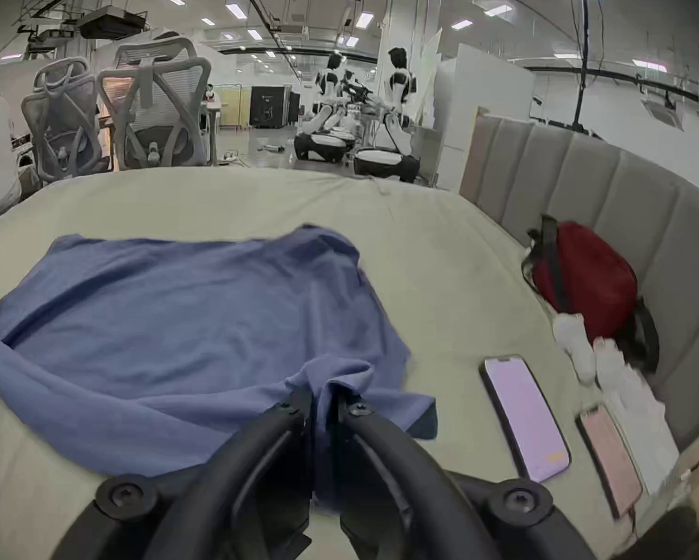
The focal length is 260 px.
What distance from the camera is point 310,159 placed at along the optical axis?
10.911ft

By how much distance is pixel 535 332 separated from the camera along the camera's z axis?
1.169ft

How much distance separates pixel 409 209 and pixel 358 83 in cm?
223.0

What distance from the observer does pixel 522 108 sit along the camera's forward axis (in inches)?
84.57

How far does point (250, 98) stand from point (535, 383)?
24.151 ft

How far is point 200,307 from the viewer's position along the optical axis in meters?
0.289

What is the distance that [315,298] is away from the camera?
1.080 ft

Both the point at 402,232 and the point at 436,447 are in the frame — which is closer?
the point at 436,447

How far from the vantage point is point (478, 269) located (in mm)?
485

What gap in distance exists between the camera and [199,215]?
0.501 m

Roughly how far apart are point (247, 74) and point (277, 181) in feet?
23.409

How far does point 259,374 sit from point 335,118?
12.374 ft

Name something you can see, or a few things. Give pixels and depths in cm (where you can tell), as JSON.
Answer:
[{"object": "shirt", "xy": [183, 286], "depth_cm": 30.9}, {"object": "red bag", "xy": [583, 286]}, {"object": "grey padded panel", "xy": [608, 203]}]

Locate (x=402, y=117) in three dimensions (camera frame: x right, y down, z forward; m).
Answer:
(0.588, -1.729, 2.457)

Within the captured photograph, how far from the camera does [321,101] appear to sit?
9.640 ft

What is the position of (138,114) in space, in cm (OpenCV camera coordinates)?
(-87.9, -70.4, 72.6)

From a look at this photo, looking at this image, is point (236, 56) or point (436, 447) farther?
point (236, 56)

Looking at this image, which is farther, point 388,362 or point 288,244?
point 288,244
